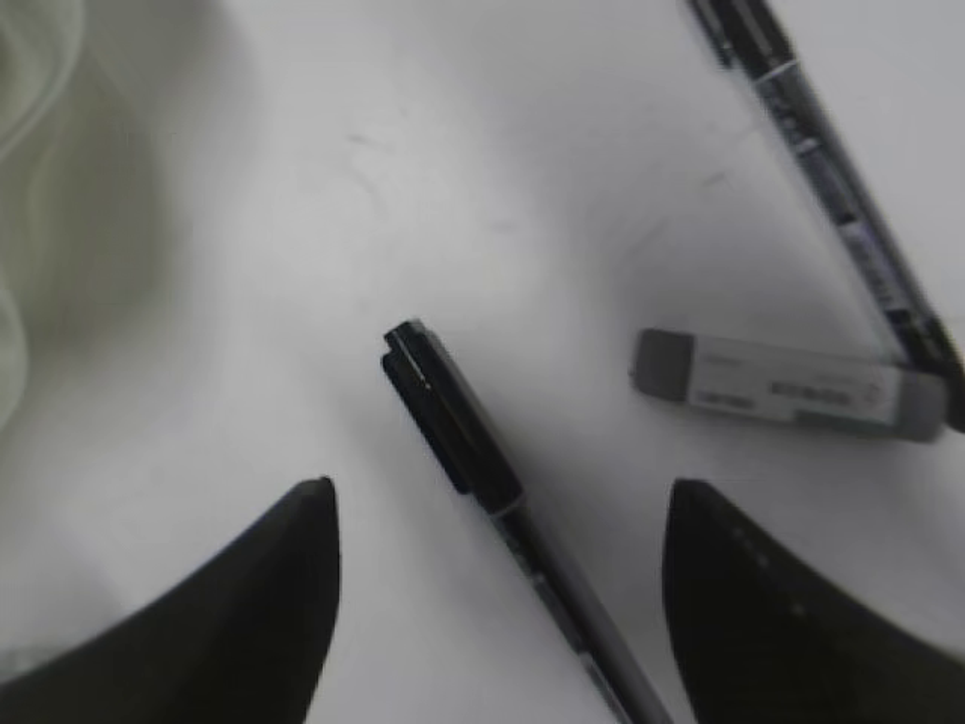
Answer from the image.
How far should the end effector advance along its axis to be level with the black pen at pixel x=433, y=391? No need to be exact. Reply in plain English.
Measured along the approach axis, the fingertips are short of the black pen at pixel x=433, y=391 by 5 centimeters.

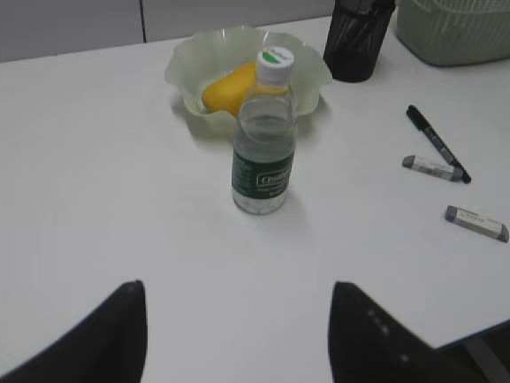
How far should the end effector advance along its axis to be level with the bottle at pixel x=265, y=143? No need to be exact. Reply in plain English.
Measured along the approach axis, the fingertips are short of the bottle at pixel x=265, y=143 by 28 centimeters.

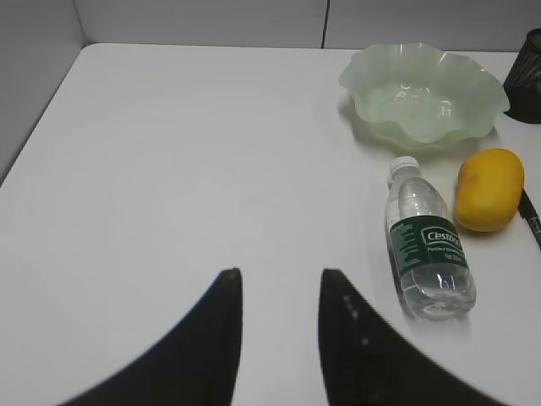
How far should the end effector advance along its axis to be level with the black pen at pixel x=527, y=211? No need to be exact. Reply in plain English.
Measured along the approach axis, the fingertips are short of the black pen at pixel x=527, y=211 by 33 centimeters.

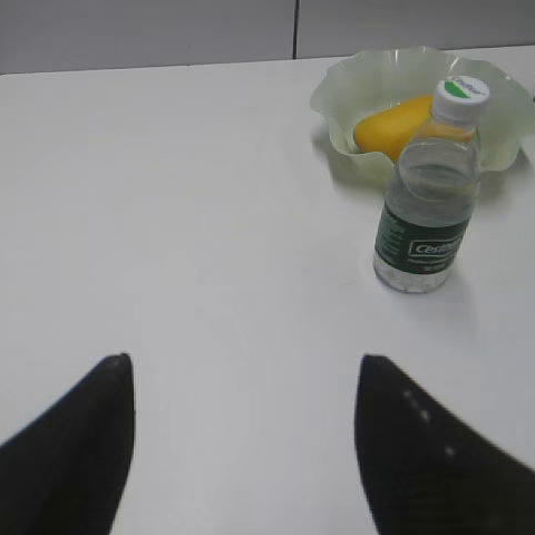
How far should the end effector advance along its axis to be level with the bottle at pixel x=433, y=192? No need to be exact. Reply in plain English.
Measured along the approach axis, the fingertips are short of the bottle at pixel x=433, y=192 by 26 centimeters.

